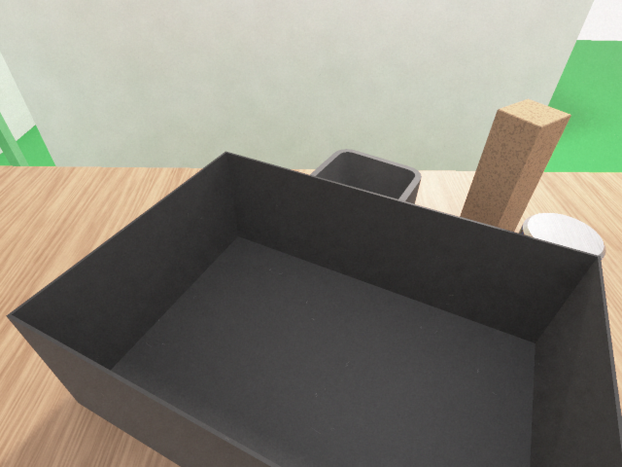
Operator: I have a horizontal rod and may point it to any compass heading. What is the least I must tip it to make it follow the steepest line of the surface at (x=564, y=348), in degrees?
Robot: 90°
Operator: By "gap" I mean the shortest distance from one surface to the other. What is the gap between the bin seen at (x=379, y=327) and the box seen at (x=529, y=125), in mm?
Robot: 81 millimeters
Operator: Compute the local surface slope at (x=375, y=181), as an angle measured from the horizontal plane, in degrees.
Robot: 90°
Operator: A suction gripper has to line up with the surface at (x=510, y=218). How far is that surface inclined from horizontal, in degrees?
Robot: 90°
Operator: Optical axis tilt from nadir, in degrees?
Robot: 49°
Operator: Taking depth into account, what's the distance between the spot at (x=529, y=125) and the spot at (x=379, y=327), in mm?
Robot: 225 millimeters
